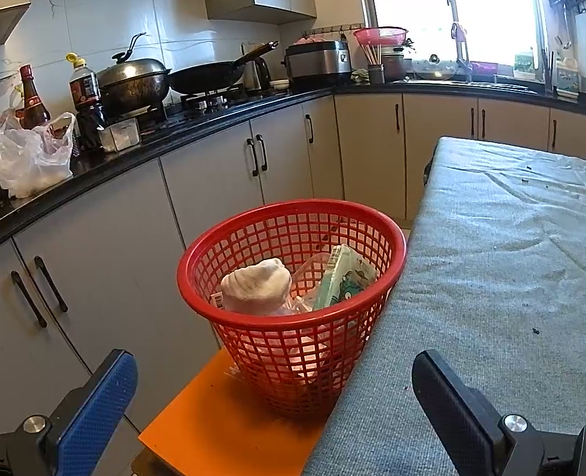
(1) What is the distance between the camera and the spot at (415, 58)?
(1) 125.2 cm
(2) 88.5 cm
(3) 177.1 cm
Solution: 3
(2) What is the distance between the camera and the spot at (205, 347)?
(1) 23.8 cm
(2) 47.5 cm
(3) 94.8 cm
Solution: 3
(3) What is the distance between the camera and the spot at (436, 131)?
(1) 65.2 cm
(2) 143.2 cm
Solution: 2
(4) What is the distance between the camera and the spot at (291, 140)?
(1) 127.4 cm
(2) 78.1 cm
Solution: 1
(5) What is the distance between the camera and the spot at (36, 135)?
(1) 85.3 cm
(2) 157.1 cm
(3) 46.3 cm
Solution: 3
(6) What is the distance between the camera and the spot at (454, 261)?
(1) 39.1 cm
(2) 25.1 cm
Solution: 2
